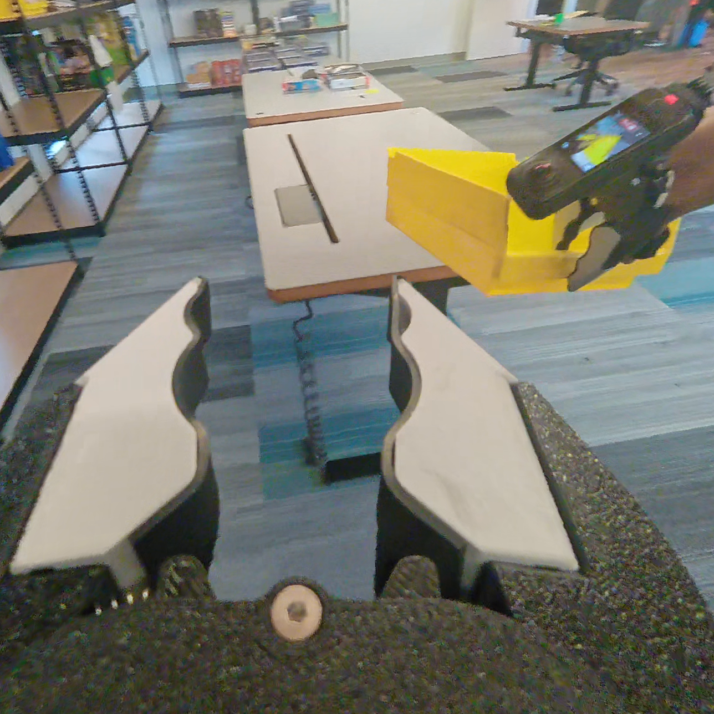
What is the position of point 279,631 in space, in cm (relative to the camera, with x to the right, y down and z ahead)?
(-0.9, 3.1, 5.2)

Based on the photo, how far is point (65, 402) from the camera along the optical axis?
0.270 feet

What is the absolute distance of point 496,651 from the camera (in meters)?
0.053

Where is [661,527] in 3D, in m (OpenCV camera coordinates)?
(0.825, 0.464, 1.372)

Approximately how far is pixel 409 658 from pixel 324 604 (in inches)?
0.43

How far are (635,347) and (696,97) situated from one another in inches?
72.69

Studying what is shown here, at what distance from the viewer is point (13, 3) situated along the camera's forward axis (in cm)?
191.4

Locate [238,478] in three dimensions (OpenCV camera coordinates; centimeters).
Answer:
(-39.7, 39.0, 144.5)

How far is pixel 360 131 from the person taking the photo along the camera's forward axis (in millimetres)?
1624

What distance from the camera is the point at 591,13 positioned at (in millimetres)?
4930

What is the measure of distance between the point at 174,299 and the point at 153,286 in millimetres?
2450

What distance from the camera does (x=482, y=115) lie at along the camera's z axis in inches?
179.69

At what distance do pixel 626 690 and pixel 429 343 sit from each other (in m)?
0.067

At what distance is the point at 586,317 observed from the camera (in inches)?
82.04

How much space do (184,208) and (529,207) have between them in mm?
3188

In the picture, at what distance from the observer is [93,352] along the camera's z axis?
1.901 m

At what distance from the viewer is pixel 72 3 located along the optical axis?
8.645ft
